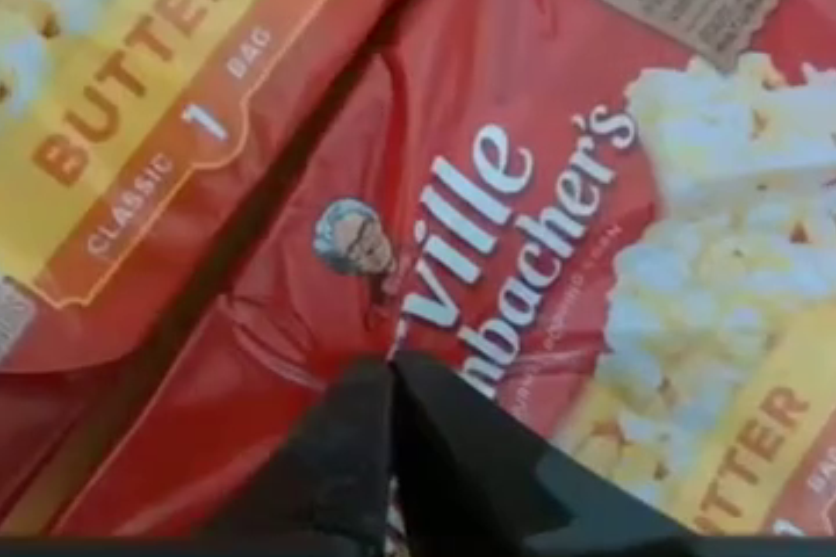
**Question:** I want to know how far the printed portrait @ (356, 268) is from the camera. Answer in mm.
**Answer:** Roughly 108 millimetres

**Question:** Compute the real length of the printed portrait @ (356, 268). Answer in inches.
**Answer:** Roughly 0.6 inches

